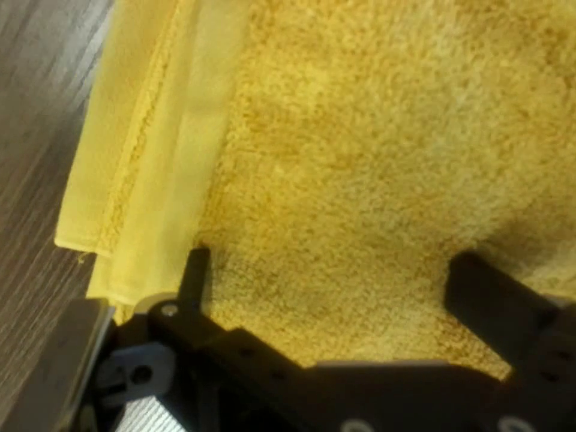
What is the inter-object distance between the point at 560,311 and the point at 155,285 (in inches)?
4.99

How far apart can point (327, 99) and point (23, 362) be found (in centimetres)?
19.3

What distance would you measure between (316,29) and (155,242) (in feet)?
0.296

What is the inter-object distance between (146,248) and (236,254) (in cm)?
3.3

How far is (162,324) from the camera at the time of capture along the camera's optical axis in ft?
0.355

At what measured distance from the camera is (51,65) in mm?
147

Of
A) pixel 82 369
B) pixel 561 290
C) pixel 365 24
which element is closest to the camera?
pixel 82 369

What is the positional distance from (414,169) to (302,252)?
47mm

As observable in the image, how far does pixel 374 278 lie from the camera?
6.39 inches

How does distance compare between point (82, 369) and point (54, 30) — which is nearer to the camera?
point (82, 369)

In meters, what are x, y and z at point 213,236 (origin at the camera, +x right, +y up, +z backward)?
(-0.027, -0.008, -0.159)

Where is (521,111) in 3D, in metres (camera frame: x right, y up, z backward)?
(0.071, 0.032, -0.140)

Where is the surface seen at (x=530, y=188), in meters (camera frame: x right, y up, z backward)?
(0.078, 0.009, -0.148)

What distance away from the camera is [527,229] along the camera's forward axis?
154 millimetres

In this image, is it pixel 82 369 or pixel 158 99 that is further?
pixel 158 99

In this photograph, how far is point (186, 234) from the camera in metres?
0.158

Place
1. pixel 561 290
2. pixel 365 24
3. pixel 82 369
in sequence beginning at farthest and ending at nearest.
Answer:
pixel 561 290
pixel 365 24
pixel 82 369

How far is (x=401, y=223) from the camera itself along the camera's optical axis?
0.499 ft

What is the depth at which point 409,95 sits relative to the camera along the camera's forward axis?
137mm

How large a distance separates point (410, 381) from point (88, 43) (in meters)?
0.139

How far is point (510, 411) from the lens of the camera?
0.260ft

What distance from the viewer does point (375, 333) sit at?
17.2 cm

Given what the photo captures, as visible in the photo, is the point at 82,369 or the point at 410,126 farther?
the point at 410,126
